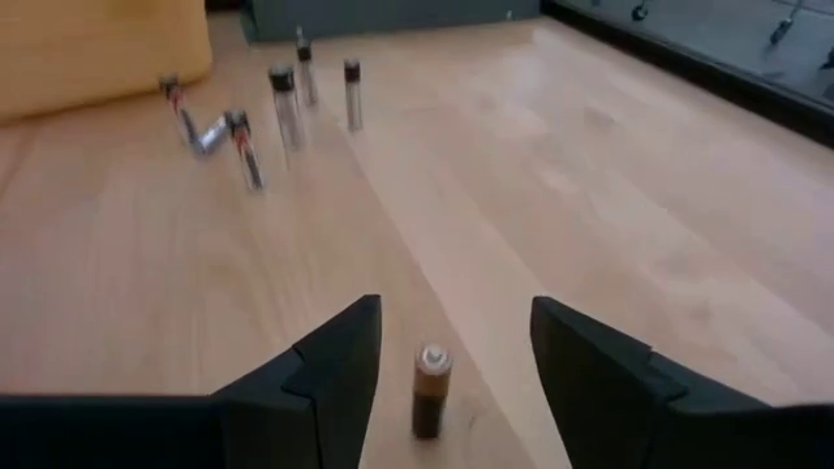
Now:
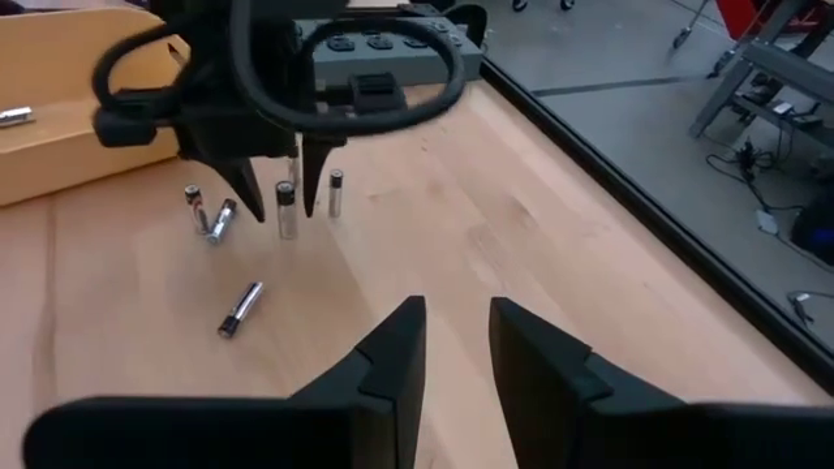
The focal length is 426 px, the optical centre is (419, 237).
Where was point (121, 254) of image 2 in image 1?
[92, 167]
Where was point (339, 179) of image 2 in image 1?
[356, 72]
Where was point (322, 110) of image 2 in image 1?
out of view
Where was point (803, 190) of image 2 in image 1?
out of view
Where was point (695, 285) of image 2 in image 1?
out of view
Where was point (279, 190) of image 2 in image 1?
[273, 74]
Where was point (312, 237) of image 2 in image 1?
[325, 153]
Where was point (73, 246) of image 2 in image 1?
[42, 161]
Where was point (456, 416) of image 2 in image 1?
[517, 357]
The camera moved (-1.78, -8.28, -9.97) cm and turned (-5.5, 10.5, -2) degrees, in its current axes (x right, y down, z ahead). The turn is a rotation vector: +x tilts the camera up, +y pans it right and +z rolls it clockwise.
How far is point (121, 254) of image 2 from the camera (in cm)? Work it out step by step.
Match in image 1: (92, 167)
Lens distortion: small
Without the rotation = (92, 167) rotated by (5.5, -10.5, 2) degrees = (-61, 91)
Shift in x = -61 − 121 = -182 px
Pixels from centre = -61 − 419 = -480 px
Depth = (focal length × move right − pixels from centre × move ahead) / shift = (426 × (-1.78) − (-480) × (-9.97)) / (-182) = (-758.28 − 4785.6) / (-182) = -5543.88 / (-182) = 30.5 cm
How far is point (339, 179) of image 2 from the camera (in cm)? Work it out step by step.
Match in image 1: (356, 72)
Lens distortion: small
Without the rotation = (356, 72) rotated by (5.5, -10.5, 2) degrees = (275, 10)
Shift in y = 10 − 179 = -169 px
Pixels from centre = 10 − 237 = -227 px
Depth = (focal length × move down − pixels from centre × move ahead) / shift = (426 × (-8.28) − (-227) × (-9.97)) / (-169) = (-3527.28 − 2263.19) / (-169) = -5790.47 / (-169) = 34.3 cm
